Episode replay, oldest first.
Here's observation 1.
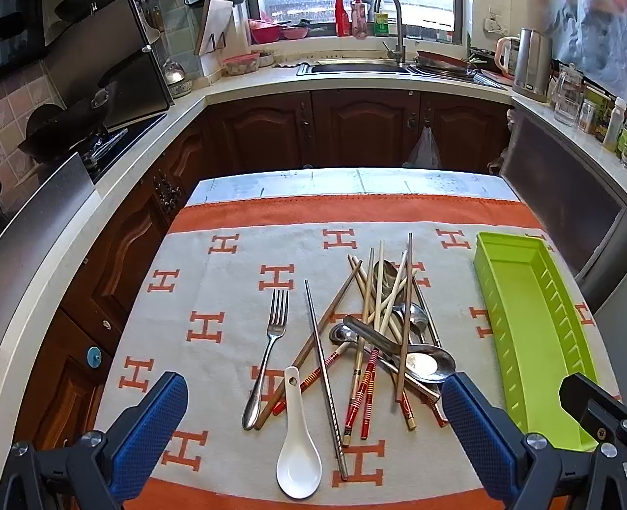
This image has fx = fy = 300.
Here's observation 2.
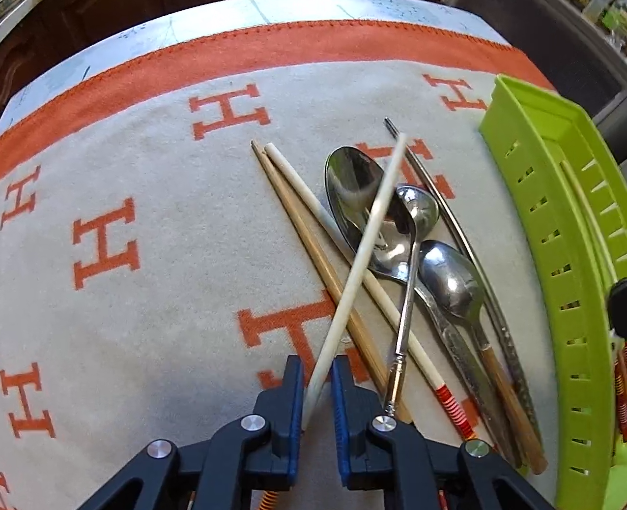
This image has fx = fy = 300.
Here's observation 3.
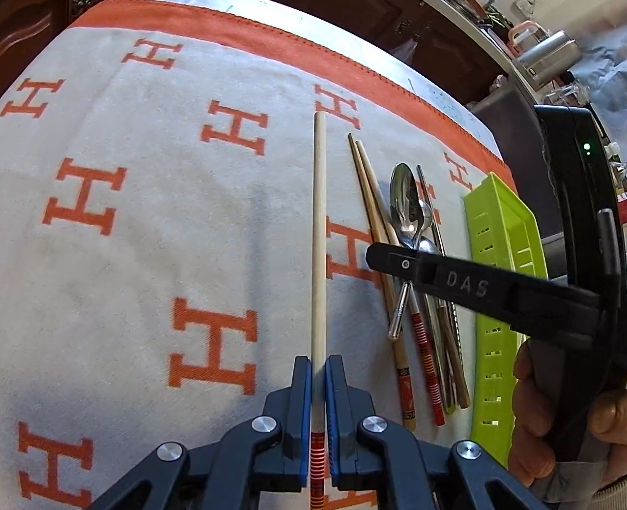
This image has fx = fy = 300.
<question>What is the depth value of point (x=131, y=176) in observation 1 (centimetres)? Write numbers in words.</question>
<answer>Fifty-two centimetres.</answer>
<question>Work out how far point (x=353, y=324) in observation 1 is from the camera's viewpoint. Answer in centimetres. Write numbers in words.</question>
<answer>Twenty-nine centimetres.</answer>
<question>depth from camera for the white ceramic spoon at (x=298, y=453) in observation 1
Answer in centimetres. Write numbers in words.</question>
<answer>Twenty-four centimetres.</answer>
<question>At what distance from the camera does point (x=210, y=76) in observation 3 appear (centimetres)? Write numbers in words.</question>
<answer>Twenty-one centimetres.</answer>
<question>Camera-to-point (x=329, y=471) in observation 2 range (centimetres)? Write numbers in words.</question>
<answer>Eleven centimetres.</answer>
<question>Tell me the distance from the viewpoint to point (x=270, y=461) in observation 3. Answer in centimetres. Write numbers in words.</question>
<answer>Six centimetres.</answer>
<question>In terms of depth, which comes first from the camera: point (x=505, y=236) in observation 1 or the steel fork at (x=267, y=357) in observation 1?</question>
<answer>The steel fork at (x=267, y=357) in observation 1.</answer>
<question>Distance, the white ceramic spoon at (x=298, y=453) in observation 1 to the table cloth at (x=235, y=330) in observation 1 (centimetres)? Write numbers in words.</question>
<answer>Sixteen centimetres.</answer>
